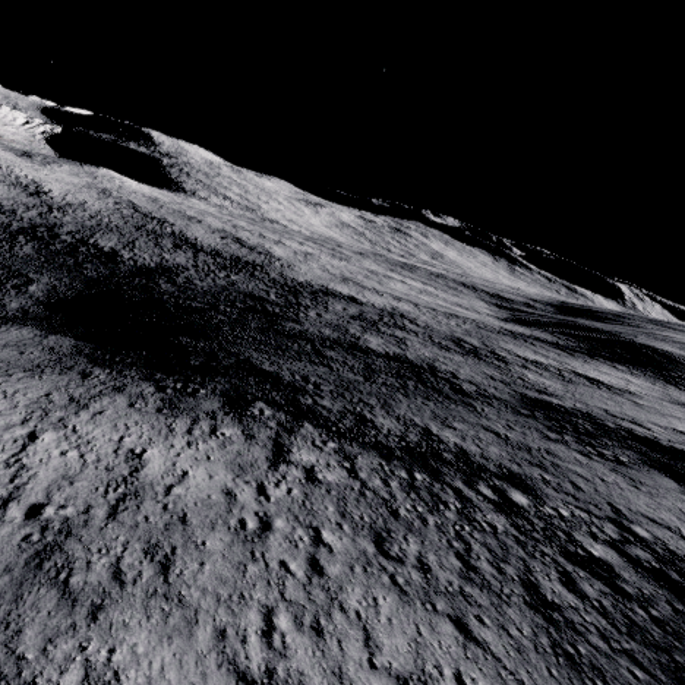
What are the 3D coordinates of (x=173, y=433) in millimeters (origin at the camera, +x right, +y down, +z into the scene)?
(-7384, 3973, 20045)

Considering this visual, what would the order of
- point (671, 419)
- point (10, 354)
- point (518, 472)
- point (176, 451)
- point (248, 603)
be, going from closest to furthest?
point (248, 603) → point (176, 451) → point (518, 472) → point (10, 354) → point (671, 419)

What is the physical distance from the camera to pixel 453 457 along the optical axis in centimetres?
2347

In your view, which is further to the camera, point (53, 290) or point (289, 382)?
point (53, 290)

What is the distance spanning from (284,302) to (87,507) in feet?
149

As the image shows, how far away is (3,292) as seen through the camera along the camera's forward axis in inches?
1699

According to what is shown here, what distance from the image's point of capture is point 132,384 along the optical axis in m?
26.0

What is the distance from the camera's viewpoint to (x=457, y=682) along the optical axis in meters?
10.6

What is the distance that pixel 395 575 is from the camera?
13727mm

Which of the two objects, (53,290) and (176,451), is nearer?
(176,451)

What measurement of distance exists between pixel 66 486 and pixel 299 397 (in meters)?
15.0

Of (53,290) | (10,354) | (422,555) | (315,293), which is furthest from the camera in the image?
(315,293)

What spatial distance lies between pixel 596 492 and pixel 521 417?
9903mm

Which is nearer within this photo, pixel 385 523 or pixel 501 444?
pixel 385 523

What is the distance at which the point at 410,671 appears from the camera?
1061cm

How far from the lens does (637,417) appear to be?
3752cm

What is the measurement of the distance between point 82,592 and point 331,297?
2304 inches

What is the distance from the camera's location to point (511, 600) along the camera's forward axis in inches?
546

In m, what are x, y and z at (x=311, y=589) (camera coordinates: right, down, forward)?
(-0.85, 6.41, 12.35)

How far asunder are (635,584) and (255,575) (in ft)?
40.4

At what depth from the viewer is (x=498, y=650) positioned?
11.9m

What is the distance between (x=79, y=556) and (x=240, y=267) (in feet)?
219

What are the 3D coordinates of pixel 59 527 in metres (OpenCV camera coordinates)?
(-7.68, 5.01, 12.35)
